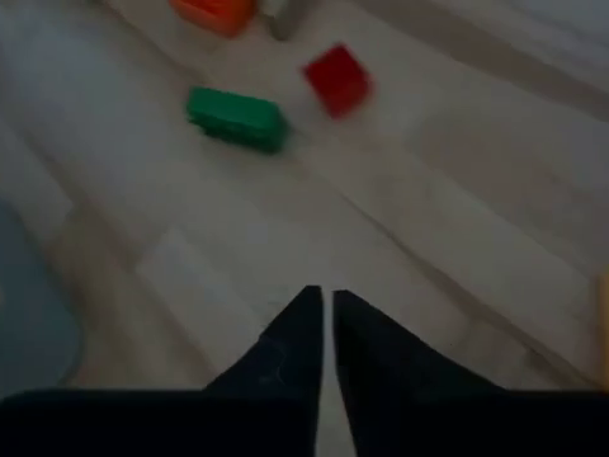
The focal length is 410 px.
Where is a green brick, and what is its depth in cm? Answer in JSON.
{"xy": [237, 118], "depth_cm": 25.9}
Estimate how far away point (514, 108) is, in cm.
24.4
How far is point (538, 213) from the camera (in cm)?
22.6
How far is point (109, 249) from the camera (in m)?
0.302
